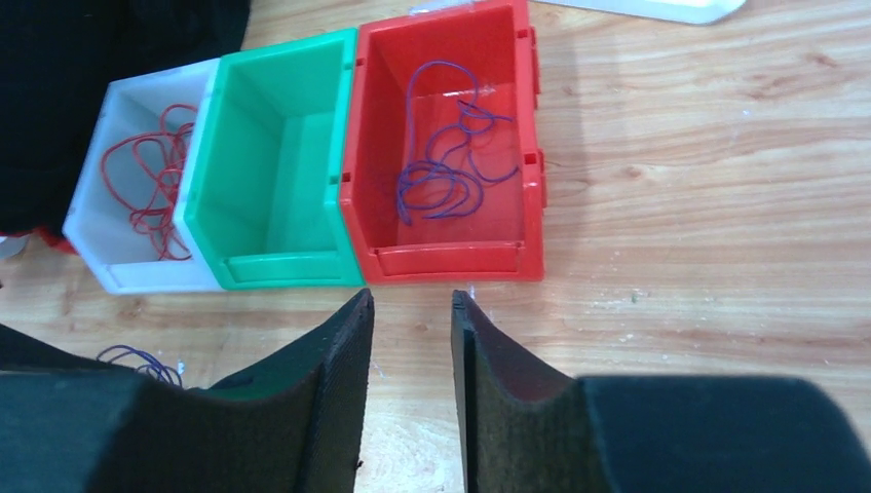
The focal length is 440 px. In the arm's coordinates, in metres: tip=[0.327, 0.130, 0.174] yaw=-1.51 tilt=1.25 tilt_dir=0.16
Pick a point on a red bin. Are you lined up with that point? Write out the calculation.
Red bin: at (482, 245)
Spot straight below the gripper: (494, 357)
Offset right in the picture ≈ 0.003 m
Offset up in the picture ≈ 0.062 m
Picture right, in the arm's axes = (cos(yaw), sin(yaw)) = (cos(-1.51), sin(-1.51)) = (0.061, -0.998)
Picture up, in the arm's axes = (-sin(yaw), cos(yaw)) = (0.998, 0.061)
Move = offset right × picture right + offset up × picture up = 0.003 × (0.061, -0.998) + 0.062 × (0.998, 0.061) = (0.062, 0.001) m
Target = tip + move = (0.327, 0.130) + (0.062, 0.001) = (0.389, 0.131) m
Distance to move = √(0.062² + 0.001²) = 0.062 m
Lined up (within 0.02 m)? 0.062 ≥ 0.02, so no
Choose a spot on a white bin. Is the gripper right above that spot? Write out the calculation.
White bin: at (119, 254)
Spot straight below the gripper: (494, 357)
Offset right in the picture ≈ -0.310 m
Offset up in the picture ≈ 0.090 m
Picture right, in the arm's axes = (cos(yaw), sin(yaw)) = (cos(-1.51), sin(-1.51)) = (0.061, -0.998)
Picture up, in the arm's axes = (-sin(yaw), cos(yaw)) = (0.998, 0.061)
Move = offset right × picture right + offset up × picture up = -0.310 × (0.061, -0.998) + 0.090 × (0.998, 0.061) = (0.071, 0.315) m
Target = tip + move = (0.327, 0.130) + (0.071, 0.315) = (0.398, 0.445) m
Distance to move = √(0.071² + 0.315²) = 0.323 m
Lined up (within 0.02 m)? 0.323 ≥ 0.02, so no
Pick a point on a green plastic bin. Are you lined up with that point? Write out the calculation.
Green plastic bin: at (264, 223)
Spot straight below the gripper: (494, 357)
Offset right in the picture ≈ -0.189 m
Offset up in the picture ≈ 0.116 m
Picture right, in the arm's axes = (cos(yaw), sin(yaw)) = (cos(-1.51), sin(-1.51)) = (0.061, -0.998)
Picture up, in the arm's axes = (-sin(yaw), cos(yaw)) = (0.998, 0.061)
Move = offset right × picture right + offset up × picture up = -0.189 × (0.061, -0.998) + 0.116 × (0.998, 0.061) = (0.104, 0.196) m
Target = tip + move = (0.327, 0.130) + (0.104, 0.196) = (0.431, 0.326) m
Distance to move = √(0.104² + 0.196²) = 0.222 m
Lined up (within 0.02 m)? 0.222 ≥ 0.02, so no
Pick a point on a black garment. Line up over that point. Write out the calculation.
Black garment: at (77, 43)
Spot straight below the gripper: (494, 357)
Offset right in the picture ≈ -0.343 m
Offset up in the picture ≈ 0.272 m
Picture right, in the arm's axes = (cos(yaw), sin(yaw)) = (cos(-1.51), sin(-1.51)) = (0.061, -0.998)
Picture up, in the arm's axes = (-sin(yaw), cos(yaw)) = (0.998, 0.061)
Move = offset right × picture right + offset up × picture up = -0.343 × (0.061, -0.998) + 0.272 × (0.998, 0.061) = (0.251, 0.359) m
Target = tip + move = (0.327, 0.130) + (0.251, 0.359) = (0.578, 0.489) m
Distance to move = √(0.251² + 0.359²) = 0.438 m
Lined up before the move (within 0.02 m)? 0.438 ≥ 0.02, so no
